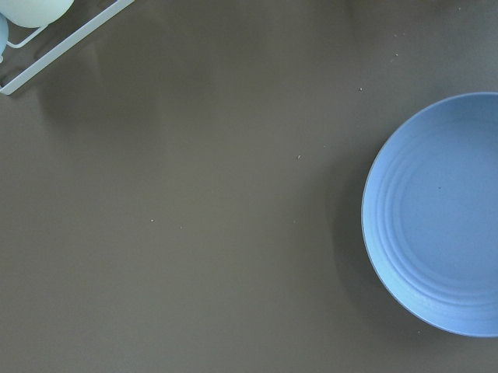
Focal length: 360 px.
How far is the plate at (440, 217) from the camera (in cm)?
33.9
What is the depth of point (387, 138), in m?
0.36
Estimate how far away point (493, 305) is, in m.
0.35
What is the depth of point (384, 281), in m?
0.34
